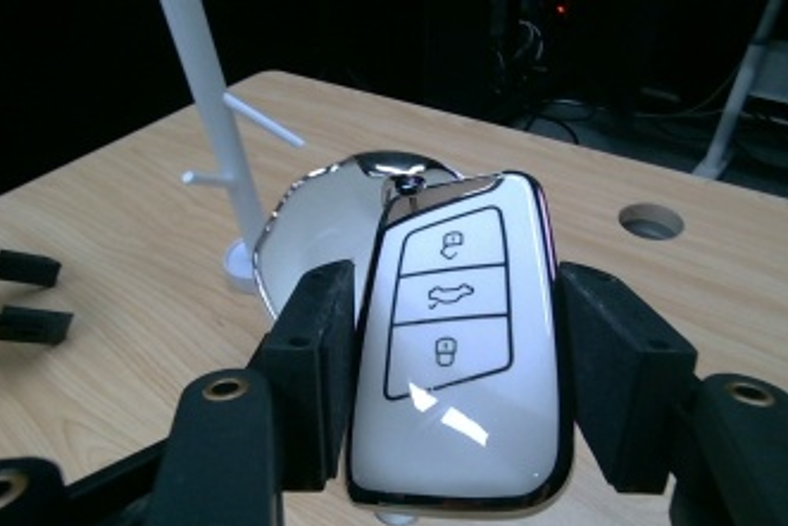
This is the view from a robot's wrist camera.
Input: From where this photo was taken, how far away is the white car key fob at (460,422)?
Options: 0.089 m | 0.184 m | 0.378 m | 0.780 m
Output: 0.089 m
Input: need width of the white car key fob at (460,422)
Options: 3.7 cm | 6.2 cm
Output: 3.7 cm
